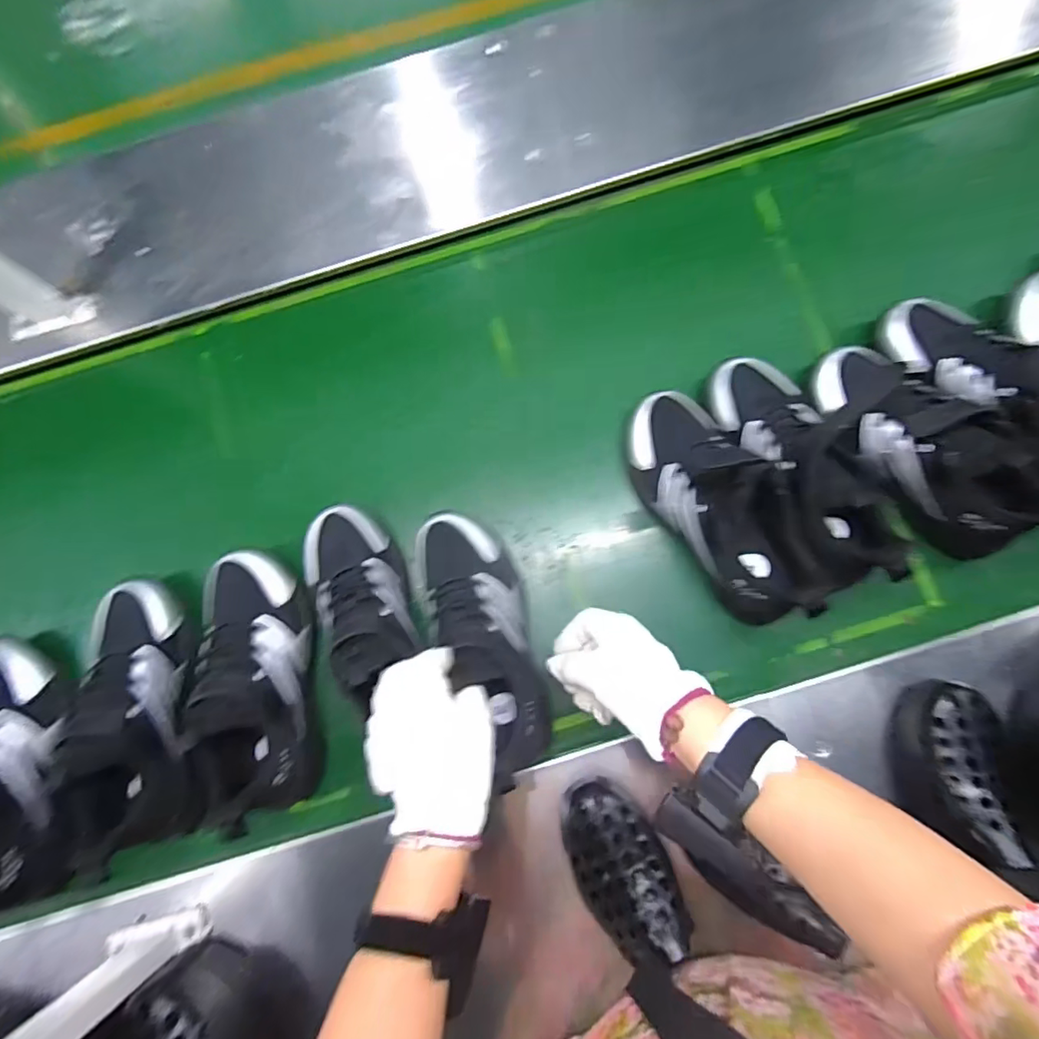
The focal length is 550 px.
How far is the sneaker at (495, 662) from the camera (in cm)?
50.7
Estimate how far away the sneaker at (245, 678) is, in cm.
51.4
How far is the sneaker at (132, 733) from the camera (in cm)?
51.3
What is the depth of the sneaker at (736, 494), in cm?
49.9
